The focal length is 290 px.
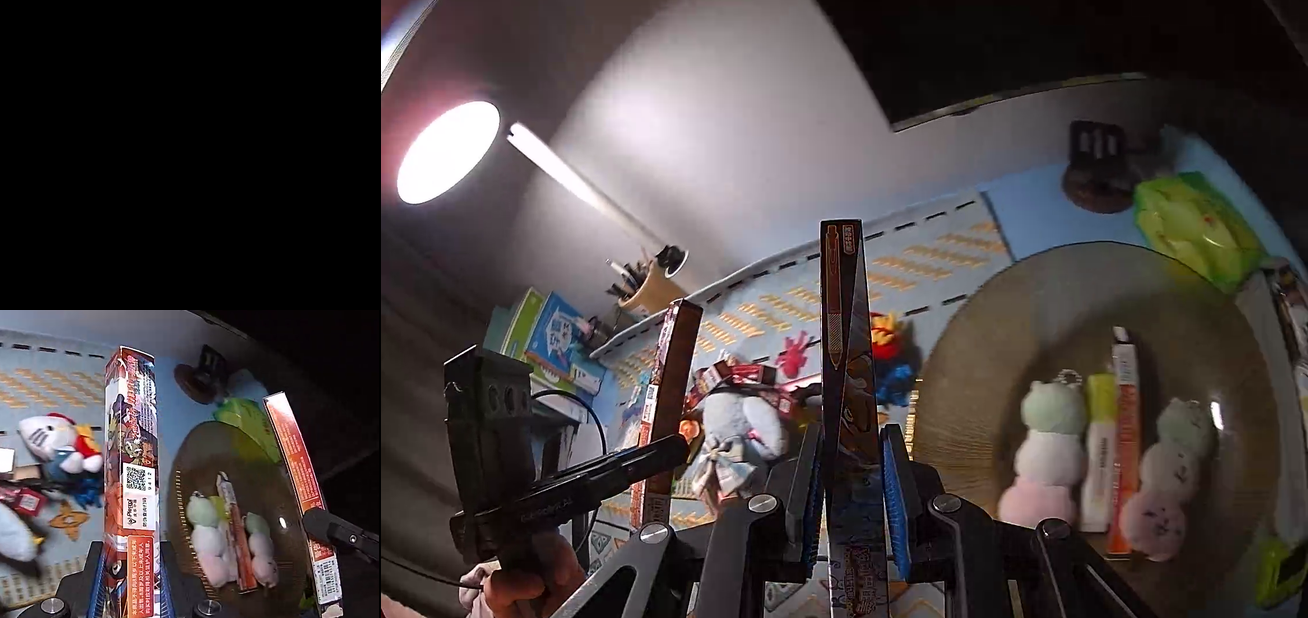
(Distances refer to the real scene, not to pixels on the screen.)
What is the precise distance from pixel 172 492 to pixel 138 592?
20.0 cm

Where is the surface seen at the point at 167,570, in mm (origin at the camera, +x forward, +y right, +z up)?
(96, -7, -36)

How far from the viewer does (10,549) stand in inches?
6.80

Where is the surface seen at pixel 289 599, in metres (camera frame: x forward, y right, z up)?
(0.351, 0.143, -0.177)

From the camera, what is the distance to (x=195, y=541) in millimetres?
334

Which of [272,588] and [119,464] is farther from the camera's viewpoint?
[272,588]

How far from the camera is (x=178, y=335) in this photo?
0.485 meters

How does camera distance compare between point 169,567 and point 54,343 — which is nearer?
point 169,567

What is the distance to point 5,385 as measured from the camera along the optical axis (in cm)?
27.9

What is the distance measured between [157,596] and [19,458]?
23.3cm

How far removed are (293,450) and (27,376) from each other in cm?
30.3

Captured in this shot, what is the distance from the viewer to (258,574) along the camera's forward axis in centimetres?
36.4

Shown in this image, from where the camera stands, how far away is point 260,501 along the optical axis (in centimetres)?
46.4

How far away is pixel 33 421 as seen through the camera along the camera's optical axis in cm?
25.0

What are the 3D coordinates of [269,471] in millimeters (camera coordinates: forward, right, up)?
(463, 130, -11)

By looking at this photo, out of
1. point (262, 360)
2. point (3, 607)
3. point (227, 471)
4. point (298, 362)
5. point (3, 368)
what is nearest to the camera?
point (3, 607)

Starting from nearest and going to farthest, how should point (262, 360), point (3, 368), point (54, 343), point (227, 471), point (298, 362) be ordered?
1. point (3, 368)
2. point (54, 343)
3. point (227, 471)
4. point (298, 362)
5. point (262, 360)

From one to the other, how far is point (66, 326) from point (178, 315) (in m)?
0.185

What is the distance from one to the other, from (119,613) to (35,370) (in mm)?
332

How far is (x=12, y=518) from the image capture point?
0.180 m

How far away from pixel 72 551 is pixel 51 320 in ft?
1.003

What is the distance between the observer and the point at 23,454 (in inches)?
10.29

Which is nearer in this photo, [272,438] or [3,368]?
[3,368]
